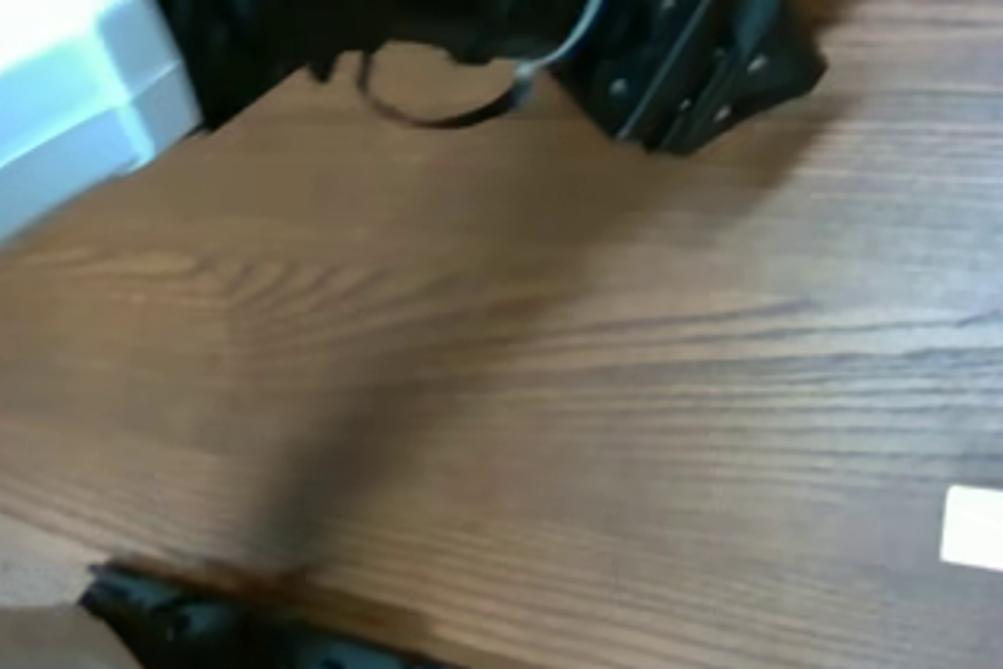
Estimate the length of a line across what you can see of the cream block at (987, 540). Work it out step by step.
Actual size ≈ 3.0 cm
Edge pixels: (985, 569), (993, 490)
Size in the image = sqrt((993 - 985)^2 + (569 - 490)^2) = 79 px
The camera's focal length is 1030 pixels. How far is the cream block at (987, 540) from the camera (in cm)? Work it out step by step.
Depth = focal length * actual size / size in the image = 1030 * 3.0 / 79 = 39.1 cm
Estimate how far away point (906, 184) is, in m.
0.431
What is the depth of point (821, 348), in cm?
44.9
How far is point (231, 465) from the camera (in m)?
0.634
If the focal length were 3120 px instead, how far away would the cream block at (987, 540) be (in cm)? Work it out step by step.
Depth = focal length * actual size / size in the image = 3120 * 3.0 / 79 = 118.5 cm
